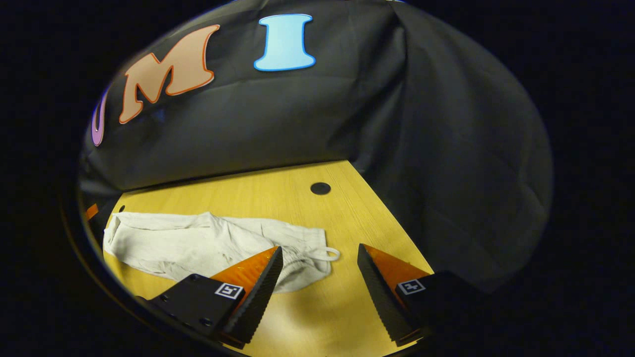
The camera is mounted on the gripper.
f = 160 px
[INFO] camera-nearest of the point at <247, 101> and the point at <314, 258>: The point at <314, 258>.
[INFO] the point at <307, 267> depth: 22 cm.
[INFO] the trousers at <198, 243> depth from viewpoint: 23 cm.
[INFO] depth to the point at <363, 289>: 19 cm.
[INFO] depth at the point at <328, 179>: 47 cm.
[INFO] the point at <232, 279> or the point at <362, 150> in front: The point at <232, 279>.
